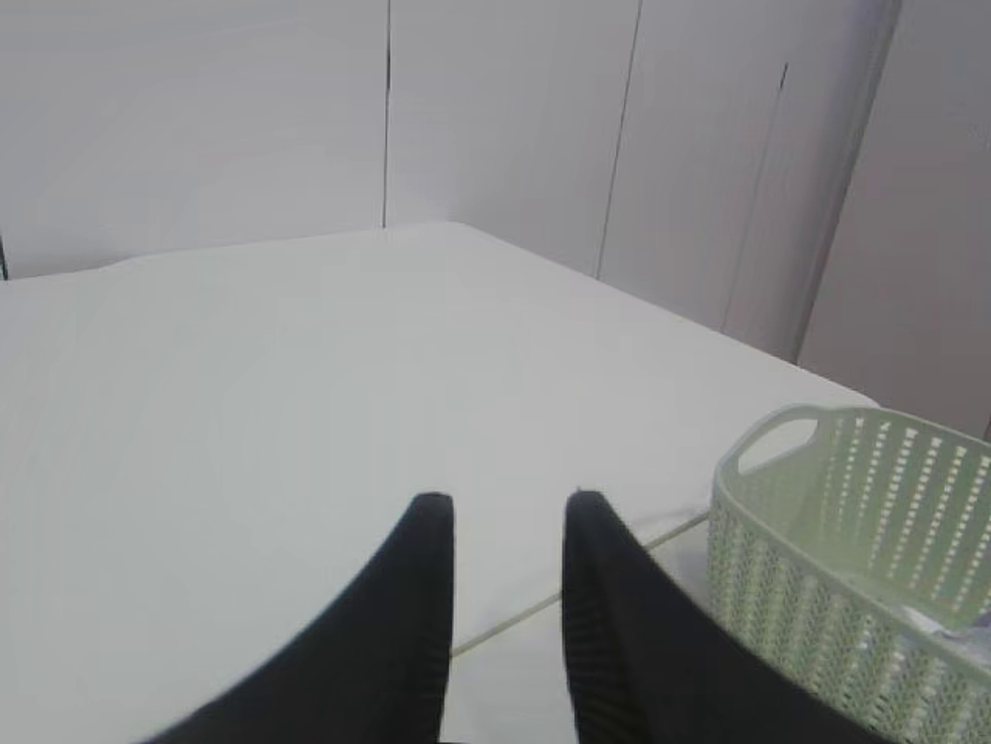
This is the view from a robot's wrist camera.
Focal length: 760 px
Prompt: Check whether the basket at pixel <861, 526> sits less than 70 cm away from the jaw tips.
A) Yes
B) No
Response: A)

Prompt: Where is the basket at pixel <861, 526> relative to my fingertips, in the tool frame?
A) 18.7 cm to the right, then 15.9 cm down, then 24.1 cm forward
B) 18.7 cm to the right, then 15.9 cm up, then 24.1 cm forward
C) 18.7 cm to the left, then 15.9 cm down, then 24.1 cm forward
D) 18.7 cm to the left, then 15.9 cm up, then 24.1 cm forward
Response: A)

